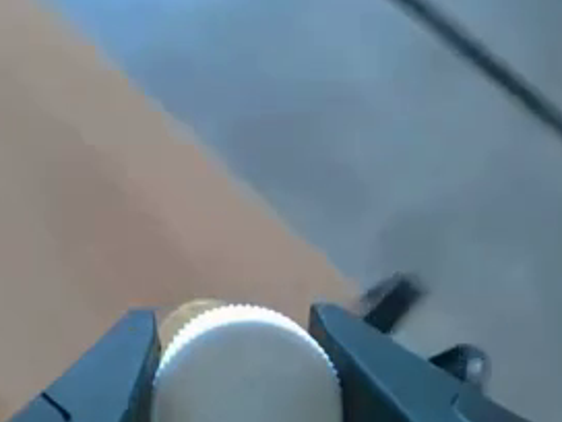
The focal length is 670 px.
**Question:** Is the surface at 34,185 or is the surface at 244,71 the farther one from the camera?
**Answer:** surface at 244,71

**Question:** Looking at this photo, what's the depth of the white-capped bottle at pixel 244,410 in meters? No need to be exact.
**Answer:** 0.09

**Question:** Check whether the distance from the camera to the surface at 147,158 is below 0.12 m.
**Answer:** No

**Question:** Checking: how far is the surface at 205,416 from my camera right now in meters? No need to be exact.
**Answer:** 0.09

**Question:** the surface at 34,307 further than 0.5 m from cam
**Answer:** No

**Question:** the depth at the surface at 60,197 in meters? No need to be exact.
**Answer:** 0.23

**Question:** If I'm looking through this camera, how far away is the surface at 104,166 in meters? No need to be exact.
**Answer:** 0.24

